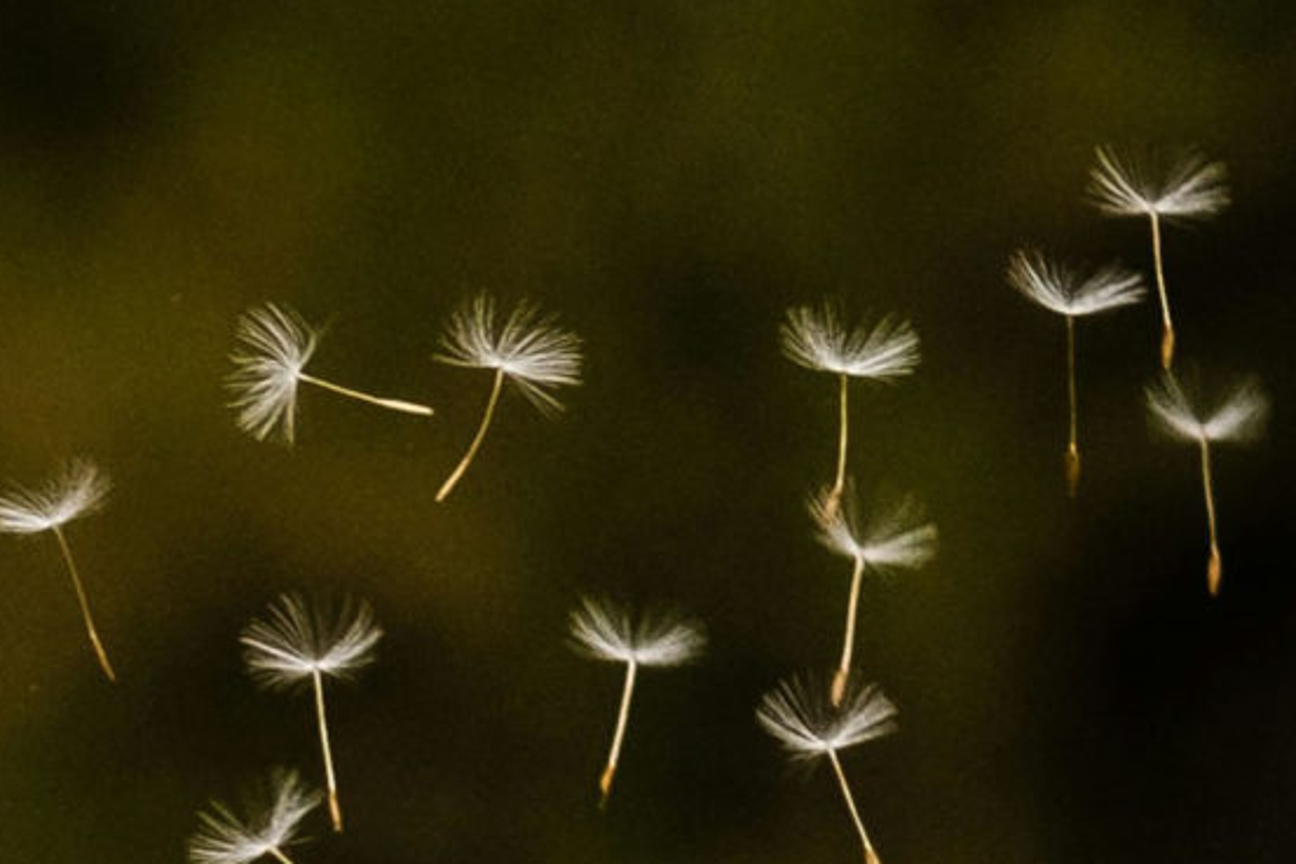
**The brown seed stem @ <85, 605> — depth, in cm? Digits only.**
12.5

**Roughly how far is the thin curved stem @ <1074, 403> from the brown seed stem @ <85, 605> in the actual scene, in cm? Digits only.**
6.5

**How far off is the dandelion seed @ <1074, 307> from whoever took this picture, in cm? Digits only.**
12.4

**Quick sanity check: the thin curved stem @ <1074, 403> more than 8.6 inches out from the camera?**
no

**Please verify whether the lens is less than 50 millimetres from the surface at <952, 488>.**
no

